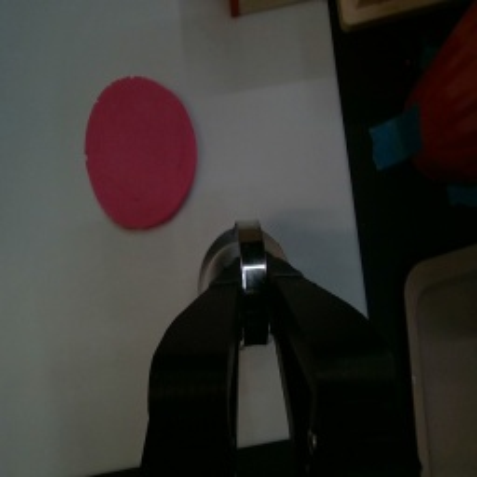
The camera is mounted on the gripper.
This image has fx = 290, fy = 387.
<question>What would the coordinates of the dough be in the camera's reference frame (x right, y down, z forward), in centimeters?</question>
<answer>[-6.6, -4.5, 20.6]</answer>
